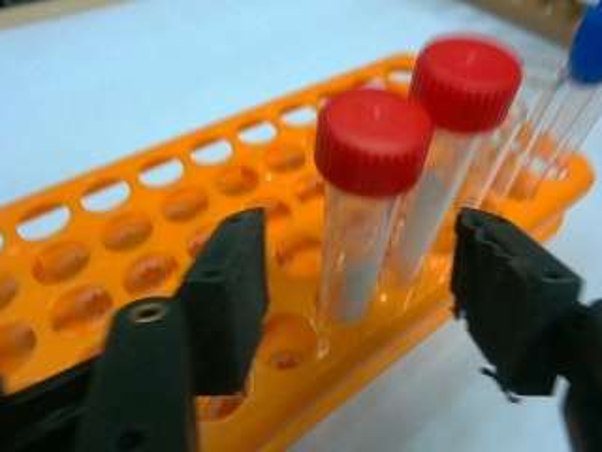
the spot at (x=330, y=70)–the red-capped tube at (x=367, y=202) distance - 25.9 centimeters.
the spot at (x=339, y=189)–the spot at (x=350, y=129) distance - 1.1 centimeters.
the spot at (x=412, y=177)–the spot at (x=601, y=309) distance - 3.8 centimeters.
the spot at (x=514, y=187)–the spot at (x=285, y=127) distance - 10.2 centimeters.
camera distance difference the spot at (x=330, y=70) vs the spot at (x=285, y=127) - 12.2 centimeters.
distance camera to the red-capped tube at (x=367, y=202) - 7.8 centimeters.
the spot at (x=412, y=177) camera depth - 7.3 centimeters.
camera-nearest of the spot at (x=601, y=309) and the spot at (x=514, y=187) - The spot at (x=601, y=309).
